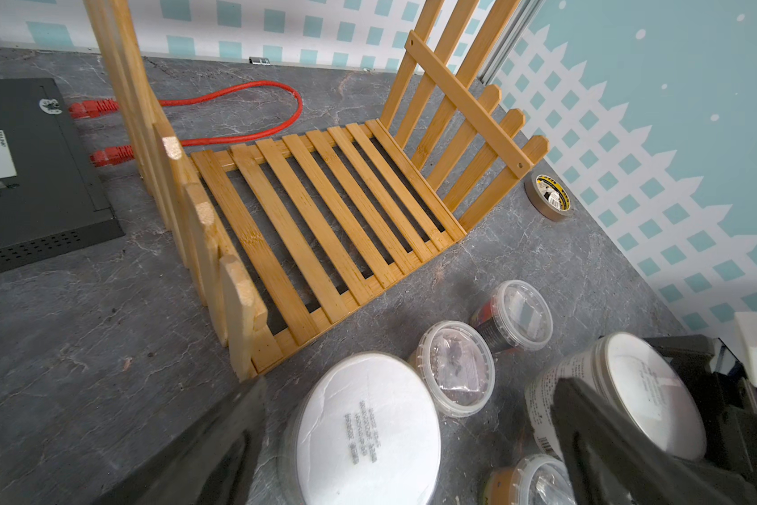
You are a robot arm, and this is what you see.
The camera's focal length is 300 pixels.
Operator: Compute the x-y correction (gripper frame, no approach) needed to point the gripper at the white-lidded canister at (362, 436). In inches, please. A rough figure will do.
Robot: 1 in to the left, 3 in down
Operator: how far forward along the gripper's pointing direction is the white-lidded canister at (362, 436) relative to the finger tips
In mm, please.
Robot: 34 mm
